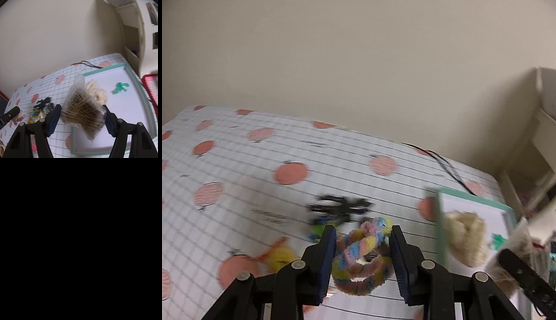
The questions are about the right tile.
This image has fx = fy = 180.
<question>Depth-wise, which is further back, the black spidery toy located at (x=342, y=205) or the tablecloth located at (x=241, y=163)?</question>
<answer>The tablecloth.</answer>
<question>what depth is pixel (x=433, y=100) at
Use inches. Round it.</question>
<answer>19 inches.</answer>
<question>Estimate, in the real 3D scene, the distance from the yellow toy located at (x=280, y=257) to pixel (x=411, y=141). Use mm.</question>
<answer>490 millimeters.</answer>
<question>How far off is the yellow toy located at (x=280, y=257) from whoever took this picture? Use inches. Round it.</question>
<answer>8 inches.</answer>
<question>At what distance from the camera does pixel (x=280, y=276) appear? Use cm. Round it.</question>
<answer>6 centimeters.</answer>
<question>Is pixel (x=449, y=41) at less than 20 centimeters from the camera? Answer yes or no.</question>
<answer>No.</answer>
